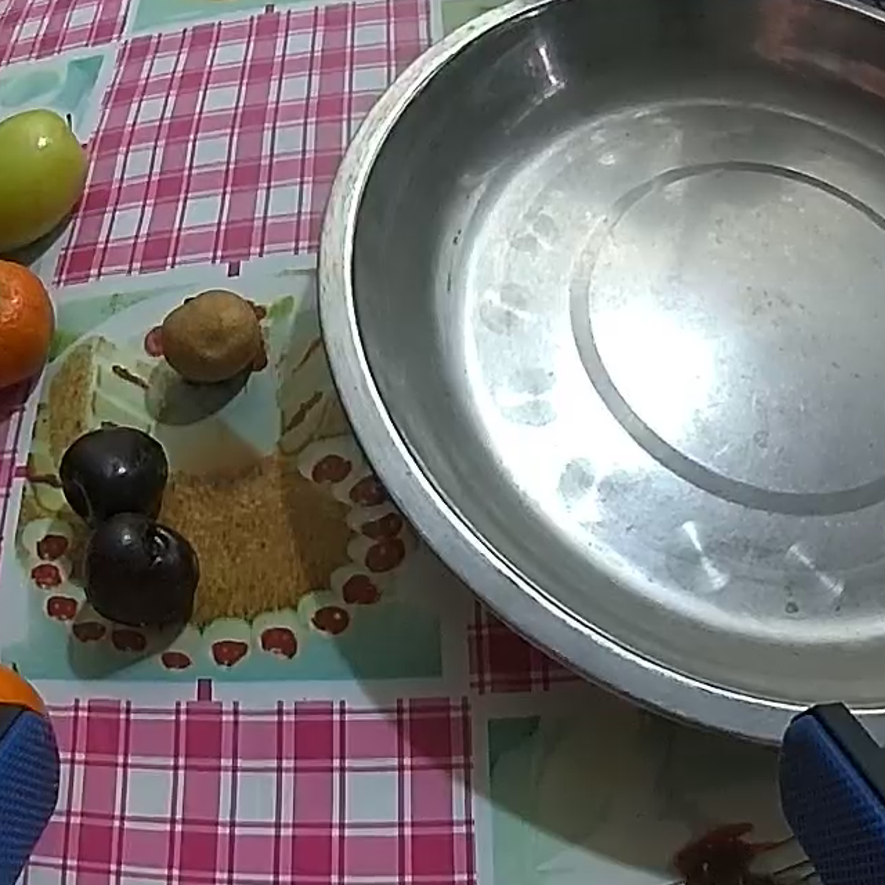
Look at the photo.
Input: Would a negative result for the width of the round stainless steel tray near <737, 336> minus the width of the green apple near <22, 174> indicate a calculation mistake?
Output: yes
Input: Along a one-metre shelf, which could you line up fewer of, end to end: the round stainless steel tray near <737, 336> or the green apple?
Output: the round stainless steel tray
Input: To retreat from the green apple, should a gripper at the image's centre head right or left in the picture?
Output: right
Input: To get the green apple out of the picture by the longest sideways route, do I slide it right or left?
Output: right
